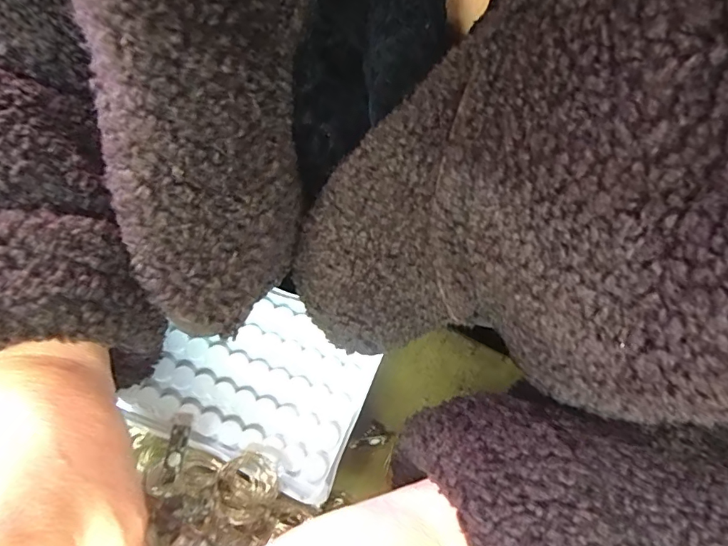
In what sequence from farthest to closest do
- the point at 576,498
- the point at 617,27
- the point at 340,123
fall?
the point at 340,123, the point at 576,498, the point at 617,27

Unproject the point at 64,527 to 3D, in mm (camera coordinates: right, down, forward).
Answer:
(-86, 73, 136)

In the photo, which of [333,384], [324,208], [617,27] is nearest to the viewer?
[617,27]

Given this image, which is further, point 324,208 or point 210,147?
point 324,208

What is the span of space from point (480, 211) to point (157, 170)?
0.355 ft

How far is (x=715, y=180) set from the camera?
4.21 inches

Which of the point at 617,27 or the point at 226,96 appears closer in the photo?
the point at 617,27

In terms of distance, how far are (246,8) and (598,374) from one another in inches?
6.42

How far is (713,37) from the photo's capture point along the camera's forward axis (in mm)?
96

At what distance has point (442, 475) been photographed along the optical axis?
0.173 meters

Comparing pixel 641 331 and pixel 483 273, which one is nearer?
pixel 641 331

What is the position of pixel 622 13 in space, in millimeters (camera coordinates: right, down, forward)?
(58, -58, 106)

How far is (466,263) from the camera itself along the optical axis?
167 millimetres

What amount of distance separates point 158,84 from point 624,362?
166 millimetres

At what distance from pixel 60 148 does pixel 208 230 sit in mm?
71

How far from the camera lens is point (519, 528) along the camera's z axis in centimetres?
15.4

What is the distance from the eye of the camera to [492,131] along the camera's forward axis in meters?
0.139

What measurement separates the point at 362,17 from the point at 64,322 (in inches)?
6.45

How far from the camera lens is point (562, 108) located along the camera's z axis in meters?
0.121

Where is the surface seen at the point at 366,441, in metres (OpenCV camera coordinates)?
(0.001, 0.096, 0.270)

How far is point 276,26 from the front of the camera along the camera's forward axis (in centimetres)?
16.3

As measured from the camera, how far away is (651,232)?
0.123 metres

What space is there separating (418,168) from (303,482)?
0.553 feet
